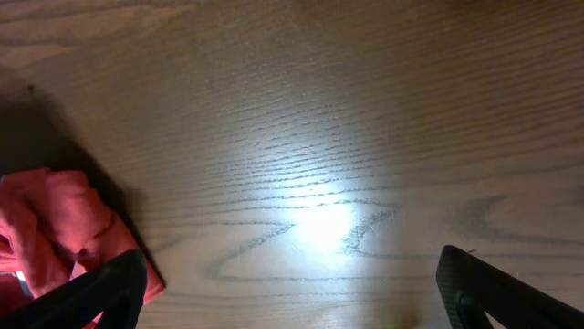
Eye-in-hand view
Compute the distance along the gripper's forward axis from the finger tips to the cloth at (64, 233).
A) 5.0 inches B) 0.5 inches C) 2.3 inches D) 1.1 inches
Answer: A
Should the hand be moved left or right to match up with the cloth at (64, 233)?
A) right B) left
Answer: B
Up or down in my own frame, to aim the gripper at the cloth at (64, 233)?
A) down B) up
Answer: A
